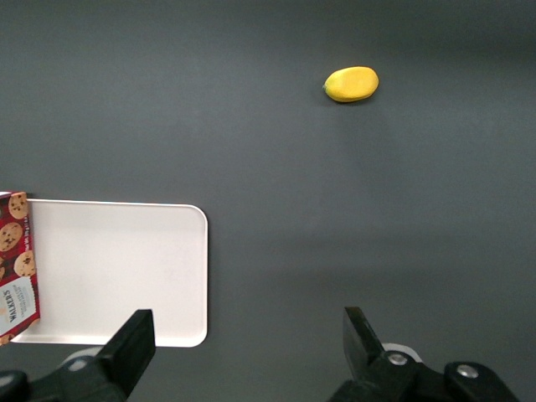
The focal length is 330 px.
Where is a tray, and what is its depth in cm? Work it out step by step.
Location: (112, 259)
Opposite edges: (38, 271), (206, 277)
Span in the image = √((206 − 38)² + (277 − 271)²) = 168 px
Actual span ≈ 30.0 cm
Distance = focal length × actual span / span in the image = 330 × 30.0 / 168 = 58.9 cm
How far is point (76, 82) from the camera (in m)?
0.529
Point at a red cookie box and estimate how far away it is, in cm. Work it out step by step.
Location: (19, 296)
Opposite edges: (20, 192), (20, 332)
Span in the image = 332 − 192 = 140 px
Actual span ≈ 23.9 cm
Distance = focal length × actual span / span in the image = 330 × 23.9 / 140 = 56.3 cm
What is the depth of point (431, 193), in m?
0.562
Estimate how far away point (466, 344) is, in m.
0.604
